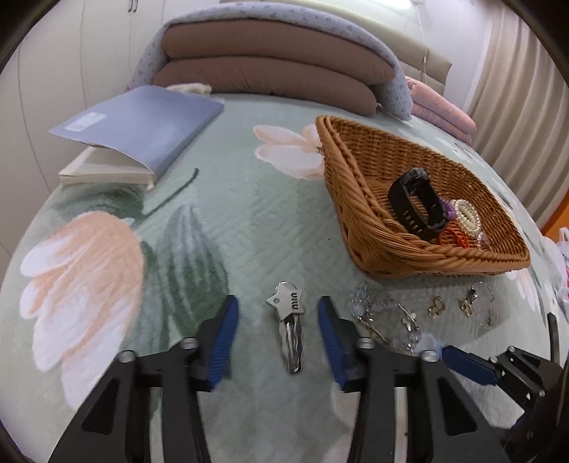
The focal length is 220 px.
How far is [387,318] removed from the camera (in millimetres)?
138

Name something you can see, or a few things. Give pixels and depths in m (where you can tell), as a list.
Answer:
- basket (359, 228)
- silver clip (290, 326): 0.124 m

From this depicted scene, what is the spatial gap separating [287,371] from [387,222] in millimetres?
96

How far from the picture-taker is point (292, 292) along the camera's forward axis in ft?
0.453

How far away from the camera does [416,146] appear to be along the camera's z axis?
221 millimetres

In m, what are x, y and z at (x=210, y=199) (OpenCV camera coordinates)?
(-0.061, -0.039, 0.185)

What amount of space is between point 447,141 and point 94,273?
1169 millimetres

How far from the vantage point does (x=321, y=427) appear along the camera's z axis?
88 millimetres

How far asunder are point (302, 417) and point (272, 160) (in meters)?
0.244

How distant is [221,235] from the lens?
162 mm

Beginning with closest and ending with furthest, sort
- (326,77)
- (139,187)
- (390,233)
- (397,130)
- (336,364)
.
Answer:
(336,364) < (390,233) < (139,187) < (326,77) < (397,130)

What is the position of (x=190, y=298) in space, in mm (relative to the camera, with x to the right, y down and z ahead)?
(-56, 34, 126)

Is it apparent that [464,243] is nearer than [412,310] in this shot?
No

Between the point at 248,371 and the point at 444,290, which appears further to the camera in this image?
the point at 444,290

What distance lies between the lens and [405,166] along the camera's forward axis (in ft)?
0.766

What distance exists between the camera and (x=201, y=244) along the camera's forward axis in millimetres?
153

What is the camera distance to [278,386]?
0.102 meters

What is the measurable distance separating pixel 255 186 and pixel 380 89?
0.636 metres
